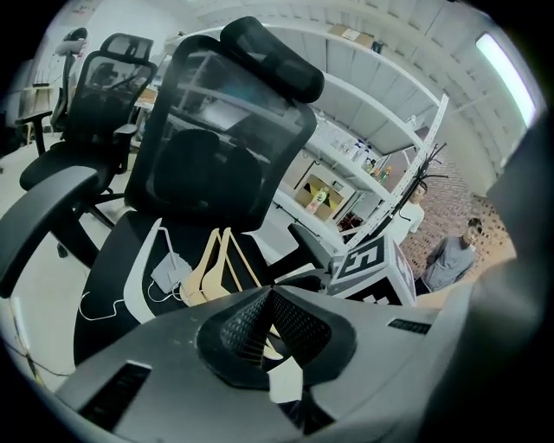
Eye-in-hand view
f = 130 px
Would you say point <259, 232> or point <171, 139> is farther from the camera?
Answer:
Point <259, 232>
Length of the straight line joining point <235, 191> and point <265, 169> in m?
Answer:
Approx. 0.124 m
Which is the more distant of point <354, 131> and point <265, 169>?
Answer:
Point <354, 131>
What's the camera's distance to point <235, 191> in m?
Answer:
Approx. 0.415 m
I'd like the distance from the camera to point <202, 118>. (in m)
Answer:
Approx. 0.267 m
